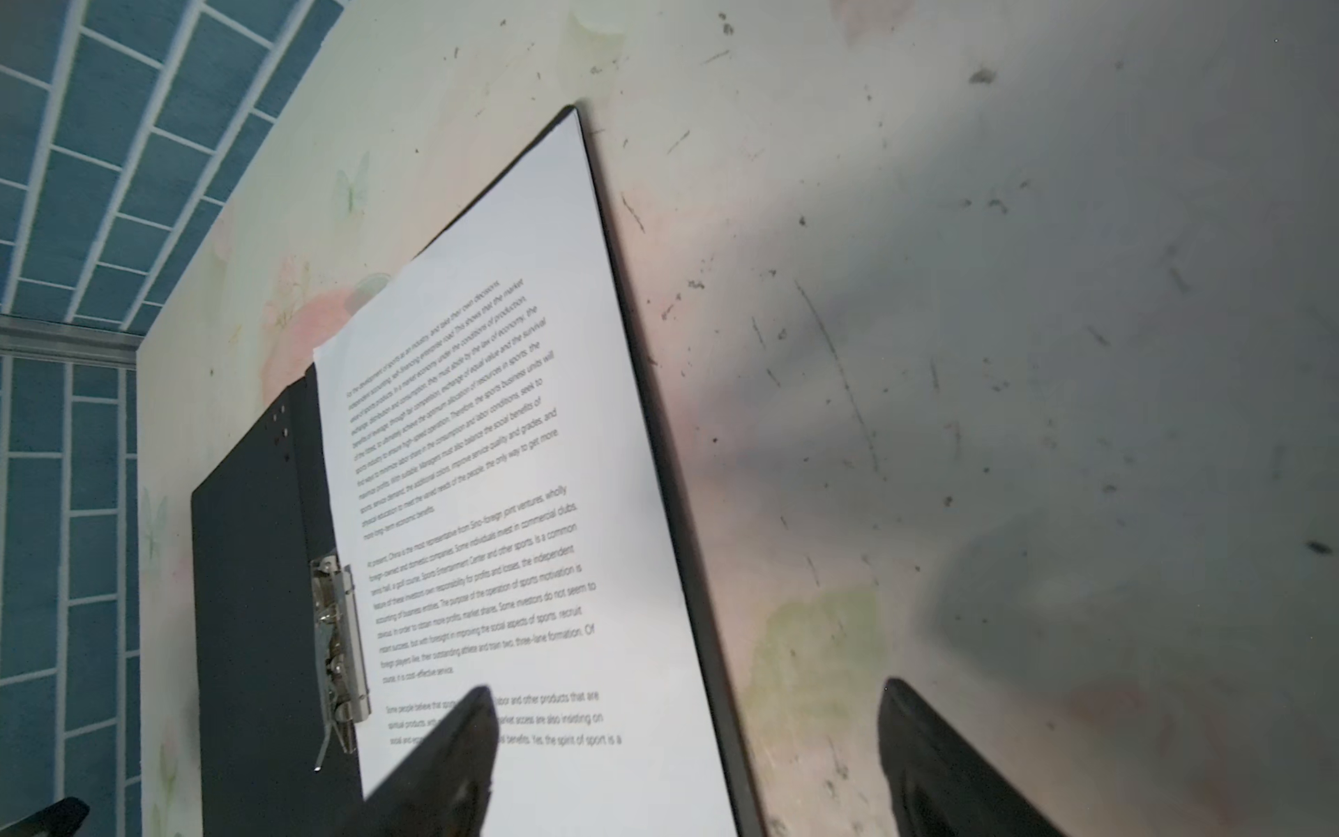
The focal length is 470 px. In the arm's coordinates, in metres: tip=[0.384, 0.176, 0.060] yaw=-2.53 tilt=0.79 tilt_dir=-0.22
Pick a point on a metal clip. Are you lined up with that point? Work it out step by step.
Metal clip: at (341, 675)
Where the gripper would land if lowered vertically: (759, 645)
Offset right in the image ≈ -0.232 m
Offset up in the image ≈ -0.052 m
Image right, in the arm's axes = (cos(yaw), sin(yaw)) = (cos(-2.53), sin(-2.53)) = (-0.819, -0.574)
Image up, in the arm's axes = (-sin(yaw), cos(yaw)) = (0.574, -0.819)
Move = offset right × image right + offset up × image up = -0.232 × (-0.819, -0.574) + (-0.052) × (0.574, -0.819) = (0.160, 0.176) m
New position = tip + move = (0.384, 0.176) + (0.160, 0.176) = (0.544, 0.352) m
Length of the move = √(0.160² + 0.176²) = 0.238 m
Lined up (within 0.02 m)? 0.238 ≥ 0.02, so no
